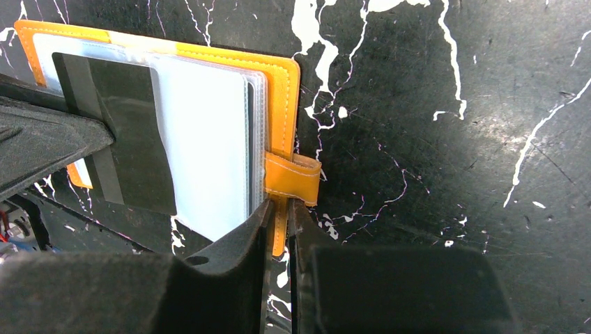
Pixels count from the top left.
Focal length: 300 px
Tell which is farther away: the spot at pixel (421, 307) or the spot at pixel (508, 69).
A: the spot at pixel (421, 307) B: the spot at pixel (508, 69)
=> B
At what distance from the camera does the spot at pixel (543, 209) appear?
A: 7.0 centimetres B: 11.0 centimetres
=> B
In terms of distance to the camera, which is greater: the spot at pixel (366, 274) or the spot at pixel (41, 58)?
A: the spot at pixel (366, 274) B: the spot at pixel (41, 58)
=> B
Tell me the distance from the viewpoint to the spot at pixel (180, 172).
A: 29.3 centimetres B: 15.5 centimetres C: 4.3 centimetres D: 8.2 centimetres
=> B
